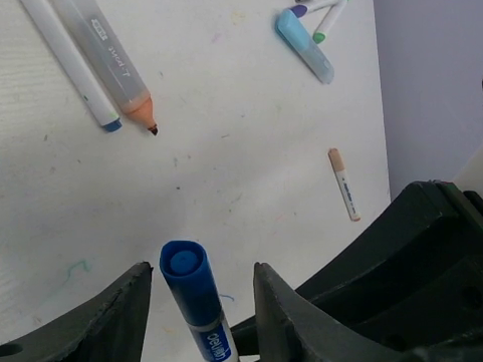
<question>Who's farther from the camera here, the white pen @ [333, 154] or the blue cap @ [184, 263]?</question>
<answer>white pen</answer>
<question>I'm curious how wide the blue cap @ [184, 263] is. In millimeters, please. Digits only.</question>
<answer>14</answer>
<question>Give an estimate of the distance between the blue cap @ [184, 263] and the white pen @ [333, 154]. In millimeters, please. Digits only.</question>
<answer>410</answer>
